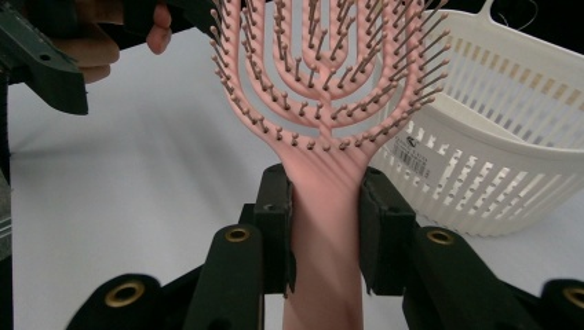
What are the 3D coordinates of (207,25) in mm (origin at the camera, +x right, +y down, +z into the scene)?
(-53, -87, 186)

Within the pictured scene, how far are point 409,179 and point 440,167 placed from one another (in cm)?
3.3

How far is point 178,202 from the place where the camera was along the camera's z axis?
260mm

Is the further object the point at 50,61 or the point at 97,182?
the point at 97,182

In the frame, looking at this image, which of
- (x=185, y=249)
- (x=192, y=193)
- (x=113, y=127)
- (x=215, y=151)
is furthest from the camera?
(x=113, y=127)

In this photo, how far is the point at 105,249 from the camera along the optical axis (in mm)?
237

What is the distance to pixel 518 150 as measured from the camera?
0.478 ft

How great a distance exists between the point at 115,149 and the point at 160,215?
10.9cm

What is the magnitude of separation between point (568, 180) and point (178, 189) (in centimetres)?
27.3

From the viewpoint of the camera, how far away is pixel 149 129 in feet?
1.068

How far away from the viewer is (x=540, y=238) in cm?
21.5

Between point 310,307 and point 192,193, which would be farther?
point 192,193

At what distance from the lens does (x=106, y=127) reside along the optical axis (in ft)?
1.099

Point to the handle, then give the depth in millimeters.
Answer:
[324, 227], 76 millimeters

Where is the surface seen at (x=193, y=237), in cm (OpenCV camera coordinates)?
(-7.8, 5.8, 23.7)

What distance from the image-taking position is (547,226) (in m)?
0.221

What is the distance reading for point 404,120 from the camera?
3.12 inches

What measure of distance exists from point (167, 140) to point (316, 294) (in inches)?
10.88
